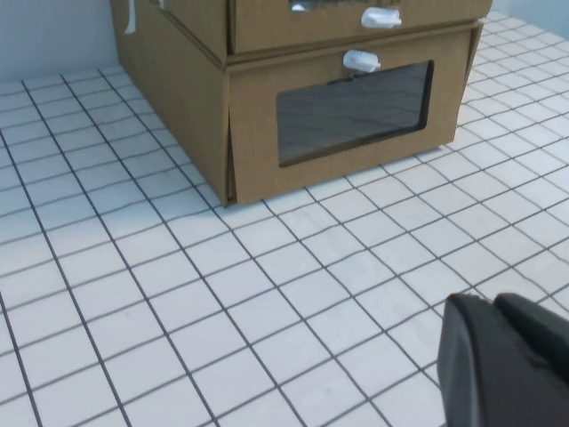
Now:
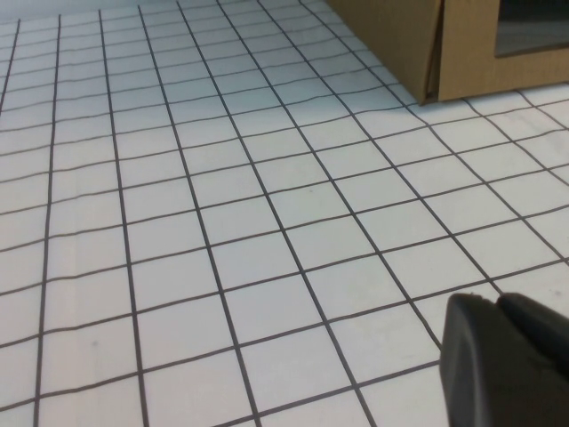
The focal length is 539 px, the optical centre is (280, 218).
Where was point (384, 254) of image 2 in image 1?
[193, 375]
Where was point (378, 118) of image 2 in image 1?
[188, 225]
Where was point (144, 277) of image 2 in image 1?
out of view
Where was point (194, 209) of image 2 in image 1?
[13, 350]
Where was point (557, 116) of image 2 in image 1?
[334, 211]
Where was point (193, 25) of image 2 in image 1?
[1, 118]
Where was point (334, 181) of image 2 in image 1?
[149, 299]
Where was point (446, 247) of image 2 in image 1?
[245, 358]
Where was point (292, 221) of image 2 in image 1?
[109, 351]
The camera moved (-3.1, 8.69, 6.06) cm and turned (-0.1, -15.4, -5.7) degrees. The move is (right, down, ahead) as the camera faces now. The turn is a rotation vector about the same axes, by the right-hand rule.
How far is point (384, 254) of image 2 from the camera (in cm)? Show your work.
Match in image 1: (193, 375)
Lens distortion: small
Without the rotation = (193, 375) rotated by (0.1, 15.4, 5.7) degrees = (324, 370)
Parallax in y = 370 − 254 = 116 px
Pixels from centre = 370 − 218 = 152 px
Depth = (focal length × move down − pixels from centre × move ahead) / parallax = (539 × 8.69 − 152 × 6.06) / 116 = (4683.91 − 921.12) / 116 = 3762.79 / 116 = 32.4 cm
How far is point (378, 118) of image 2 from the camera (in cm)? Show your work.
Match in image 1: (188, 225)
Lens distortion: small
Without the rotation = (188, 225) rotated by (0.1, 15.4, 5.7) degrees = (334, 222)
Parallax in y = 222 − 118 = 104 px
Pixels from centre = 222 − 218 = 4 px
Depth = (focal length × move down − pixels from centre × move ahead) / parallax = (539 × 8.69 − 4 × 6.06) / 104 = (4683.91 − 24.24) / 104 = 4659.67 / 104 = 44.8 cm
